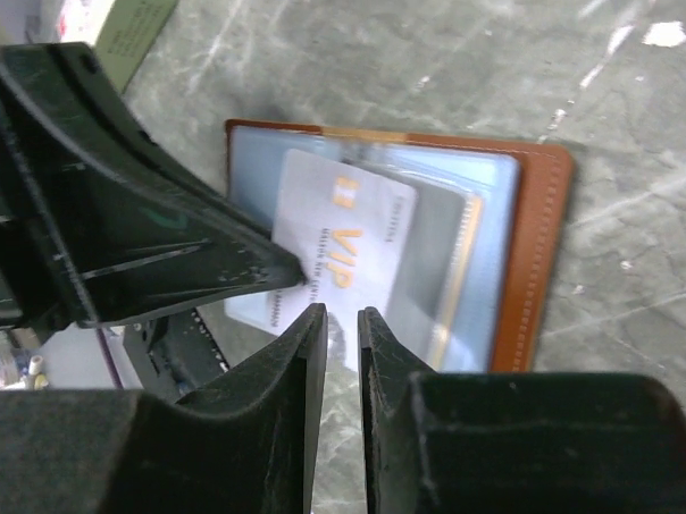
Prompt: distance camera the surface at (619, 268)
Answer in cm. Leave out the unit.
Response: 12.3

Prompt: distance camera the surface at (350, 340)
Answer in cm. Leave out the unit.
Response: 18.9

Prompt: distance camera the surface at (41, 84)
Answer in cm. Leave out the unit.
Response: 14.5

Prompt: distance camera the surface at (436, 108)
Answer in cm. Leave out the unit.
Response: 15.8

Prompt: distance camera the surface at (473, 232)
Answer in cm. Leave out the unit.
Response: 14.6

